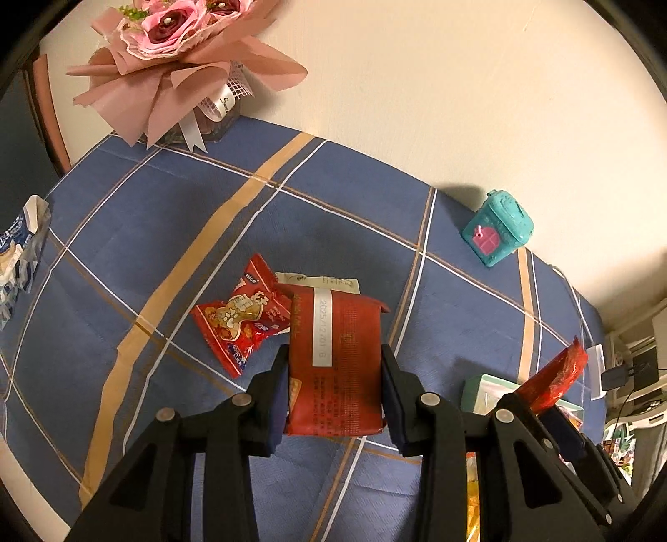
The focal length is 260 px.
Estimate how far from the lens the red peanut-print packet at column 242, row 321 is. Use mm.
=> approximately 186 mm
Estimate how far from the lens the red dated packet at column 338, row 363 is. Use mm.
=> approximately 101 mm
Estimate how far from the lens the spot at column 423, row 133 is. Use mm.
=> approximately 315 mm
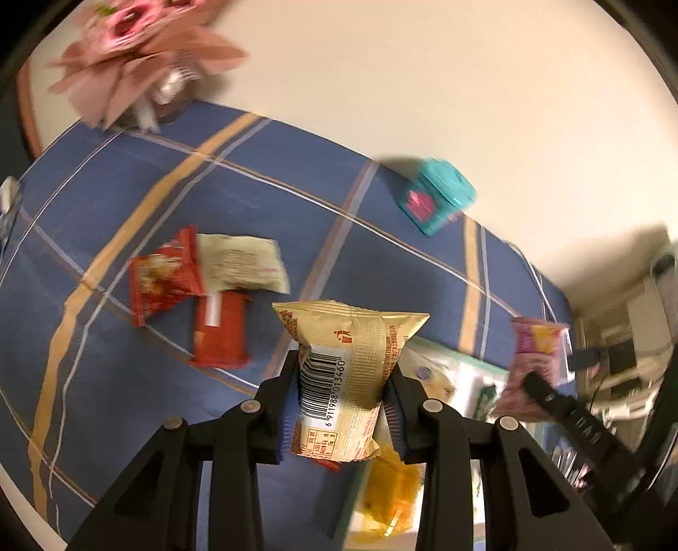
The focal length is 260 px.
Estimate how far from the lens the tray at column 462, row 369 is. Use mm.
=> approximately 270 mm
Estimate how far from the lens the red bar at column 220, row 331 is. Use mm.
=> approximately 192 mm
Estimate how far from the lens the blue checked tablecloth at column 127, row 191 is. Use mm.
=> approximately 227 mm
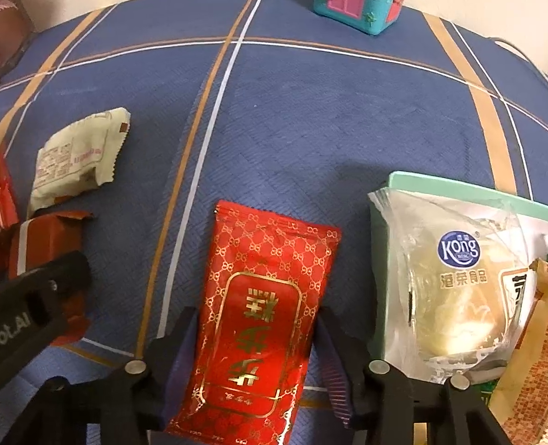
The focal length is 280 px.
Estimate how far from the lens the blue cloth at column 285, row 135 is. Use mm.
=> approximately 153 mm
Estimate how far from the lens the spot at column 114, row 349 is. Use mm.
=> approximately 111 mm
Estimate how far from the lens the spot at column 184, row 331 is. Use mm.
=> approximately 94 mm
